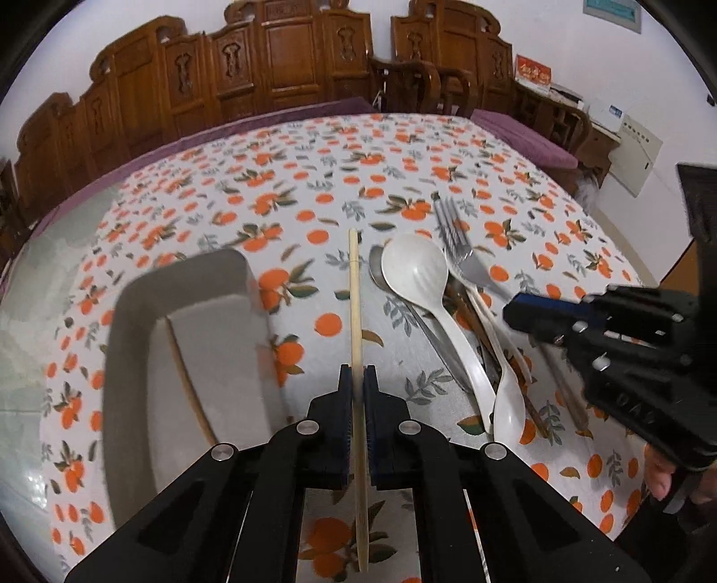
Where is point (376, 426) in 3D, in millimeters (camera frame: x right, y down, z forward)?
(6, 38, 81)

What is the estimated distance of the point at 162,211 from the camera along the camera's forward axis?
312 millimetres

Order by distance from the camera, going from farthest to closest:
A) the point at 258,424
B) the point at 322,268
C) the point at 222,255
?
the point at 322,268, the point at 222,255, the point at 258,424

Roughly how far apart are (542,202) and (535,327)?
0.335 meters

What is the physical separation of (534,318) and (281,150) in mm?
446

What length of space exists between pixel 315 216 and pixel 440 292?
0.529ft

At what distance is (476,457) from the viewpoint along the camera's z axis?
0.223 feet

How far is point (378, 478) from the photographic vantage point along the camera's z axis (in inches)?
2.57

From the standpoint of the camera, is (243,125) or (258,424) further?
(243,125)

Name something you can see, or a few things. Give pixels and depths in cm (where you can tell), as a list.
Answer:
- metal spoon (377,265): 24.7 cm
- white spoon (417,274): 22.3 cm
- pale wooden chopstick (355,296)
- grey tray (130,305): 17.0 cm

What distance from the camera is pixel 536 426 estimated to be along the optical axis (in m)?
0.162

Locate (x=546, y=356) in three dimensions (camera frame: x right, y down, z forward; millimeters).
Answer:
(163, 44, 195)

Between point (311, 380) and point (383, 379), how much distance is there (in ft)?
0.166

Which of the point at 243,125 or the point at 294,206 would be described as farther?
the point at 243,125

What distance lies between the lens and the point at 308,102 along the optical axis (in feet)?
3.002

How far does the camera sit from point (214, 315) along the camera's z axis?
0.212m

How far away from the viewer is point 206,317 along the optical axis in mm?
210

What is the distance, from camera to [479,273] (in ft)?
0.522
